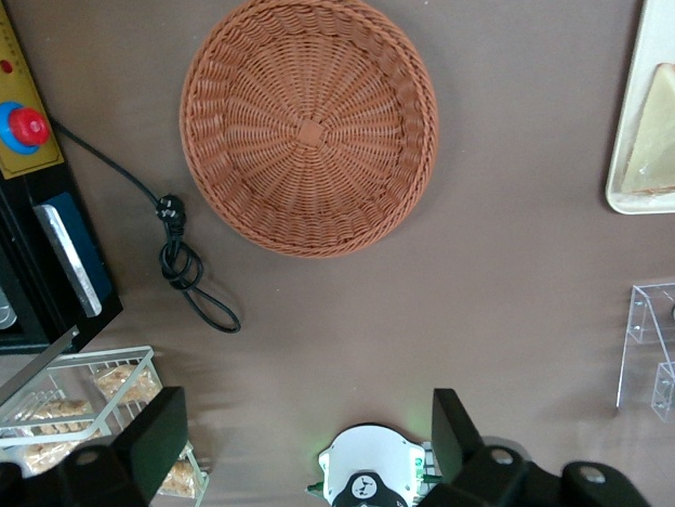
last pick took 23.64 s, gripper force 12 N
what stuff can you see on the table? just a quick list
woven basket, black cable, white rack, white tray, clear stand
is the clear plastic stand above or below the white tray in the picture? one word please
below
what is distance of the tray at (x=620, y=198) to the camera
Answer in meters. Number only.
0.518
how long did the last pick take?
the last pick took 23.64 s.
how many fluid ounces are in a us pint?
16 fluid ounces
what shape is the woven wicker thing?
round, like a circle
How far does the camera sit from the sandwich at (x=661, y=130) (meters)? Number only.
0.461
